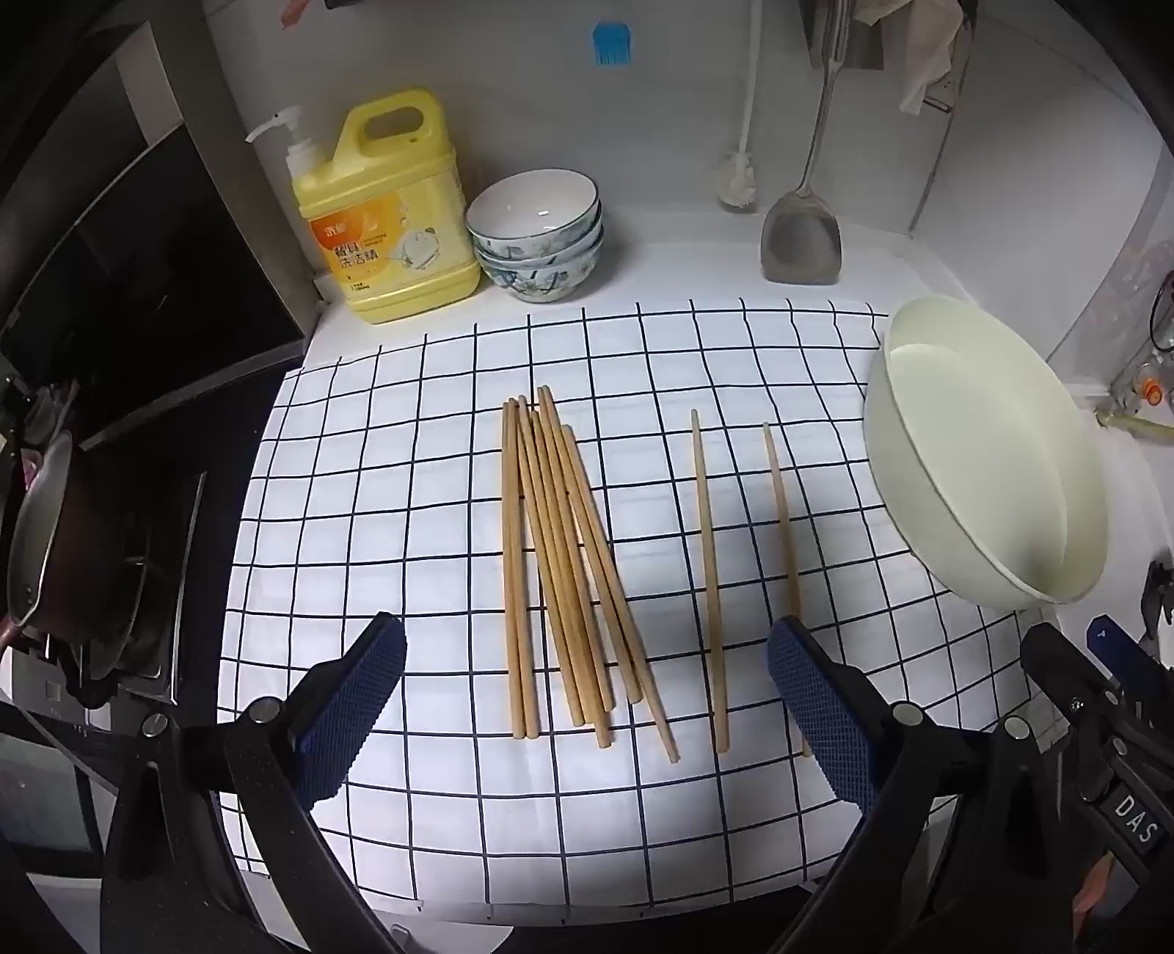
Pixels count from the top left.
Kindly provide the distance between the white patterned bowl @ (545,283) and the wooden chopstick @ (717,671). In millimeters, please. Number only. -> 323
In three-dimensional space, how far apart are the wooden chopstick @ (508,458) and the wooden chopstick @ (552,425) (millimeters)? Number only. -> 40
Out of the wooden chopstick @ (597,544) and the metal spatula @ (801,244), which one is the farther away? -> metal spatula
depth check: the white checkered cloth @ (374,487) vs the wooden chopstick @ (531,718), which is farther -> white checkered cloth
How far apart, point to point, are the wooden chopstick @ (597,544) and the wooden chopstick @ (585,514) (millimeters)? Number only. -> 23
